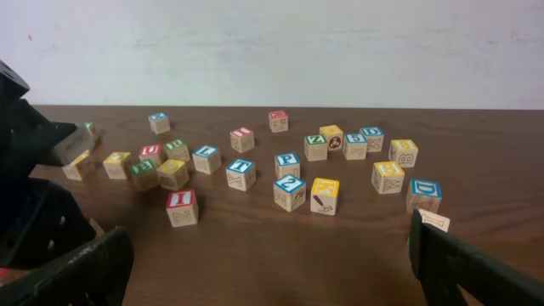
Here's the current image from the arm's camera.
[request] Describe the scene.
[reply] Many small toy blocks with colored faces, including blue, red, yellow and green, are scattered across a dark brown tabletop. A plain pale wall stands behind it. Black gripper parts show at the left and along the bottom edge of the view.
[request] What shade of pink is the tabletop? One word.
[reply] Brown
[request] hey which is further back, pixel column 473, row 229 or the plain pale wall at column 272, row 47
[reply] the plain pale wall at column 272, row 47
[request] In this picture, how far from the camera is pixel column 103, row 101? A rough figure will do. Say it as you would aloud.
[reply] sixty-nine centimetres
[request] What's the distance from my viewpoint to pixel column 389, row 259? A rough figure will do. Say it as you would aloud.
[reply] twenty-eight centimetres
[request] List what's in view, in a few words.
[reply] Toy blocks, dark table, pale wall, black gripper parts
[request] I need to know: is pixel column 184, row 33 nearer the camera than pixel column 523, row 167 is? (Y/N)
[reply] N
